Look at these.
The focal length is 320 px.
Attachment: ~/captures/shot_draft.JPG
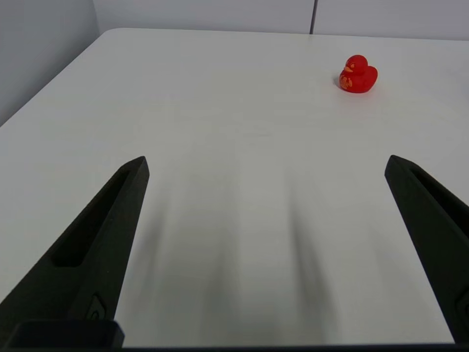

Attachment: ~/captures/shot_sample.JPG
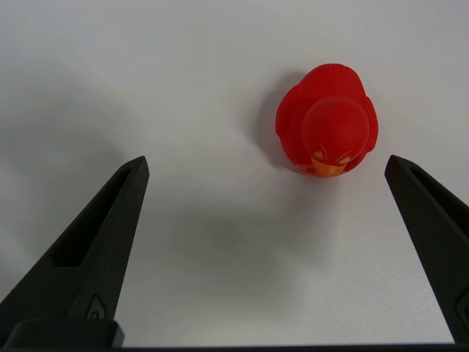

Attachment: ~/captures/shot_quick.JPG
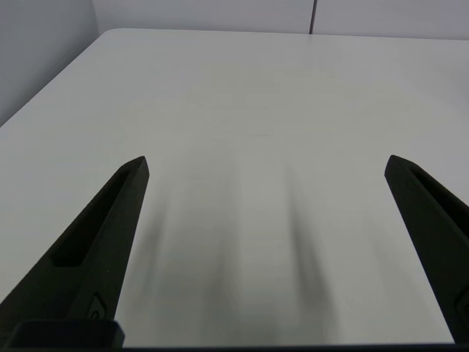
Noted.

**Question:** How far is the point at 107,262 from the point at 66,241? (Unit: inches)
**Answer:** 0.4

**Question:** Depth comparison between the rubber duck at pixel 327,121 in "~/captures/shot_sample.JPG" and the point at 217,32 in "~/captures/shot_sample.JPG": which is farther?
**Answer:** point at 217,32 in "~/captures/shot_sample.JPG"

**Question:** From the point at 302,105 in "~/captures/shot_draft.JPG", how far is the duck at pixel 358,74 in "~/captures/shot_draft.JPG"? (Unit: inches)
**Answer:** 3.4

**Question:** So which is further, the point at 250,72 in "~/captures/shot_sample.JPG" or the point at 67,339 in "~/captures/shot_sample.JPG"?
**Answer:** point at 250,72 in "~/captures/shot_sample.JPG"

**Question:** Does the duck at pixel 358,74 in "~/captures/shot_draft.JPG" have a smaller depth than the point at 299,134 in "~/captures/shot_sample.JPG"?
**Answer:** No

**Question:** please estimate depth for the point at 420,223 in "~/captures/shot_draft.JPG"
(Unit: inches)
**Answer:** 3.8

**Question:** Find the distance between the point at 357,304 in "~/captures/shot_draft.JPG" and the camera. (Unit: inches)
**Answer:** 7.3

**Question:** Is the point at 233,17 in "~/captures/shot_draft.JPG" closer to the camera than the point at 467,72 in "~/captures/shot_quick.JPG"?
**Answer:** No

